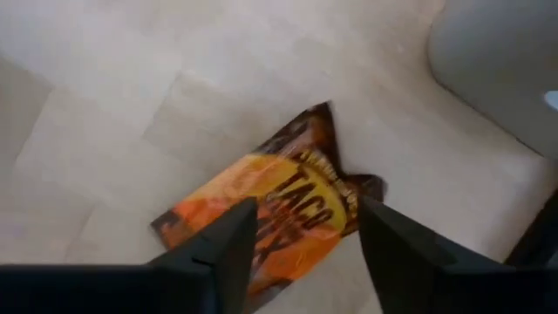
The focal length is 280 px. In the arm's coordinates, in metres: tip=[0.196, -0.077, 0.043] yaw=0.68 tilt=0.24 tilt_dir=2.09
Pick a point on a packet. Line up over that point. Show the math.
Packet: at (289, 174)
Where the gripper would land: (299, 186)
Gap right in the image: about -0.005 m
Gap up in the image: about 0.007 m
Image right, in the arm's axes = (cos(yaw), sin(yaw)) = (cos(0.68), sin(0.68)) = (0.778, 0.629)
Image up, in the arm's axes = (-sin(yaw), cos(yaw)) = (-0.629, 0.778)
Move = gap right * image right + gap up * image up = -0.005 * (0.778, 0.629) + 0.007 * (-0.629, 0.778) = (-0.008, 0.002) m
Target = tip + move = (0.196, -0.077) + (-0.008, 0.002) = (0.188, -0.075) m
Distance to move = sqrt((-0.008)^2 + 0.002^2) = 0.008 m
Lined up to begin with (within 0.02 m)? 0.008 < 0.02, so yes
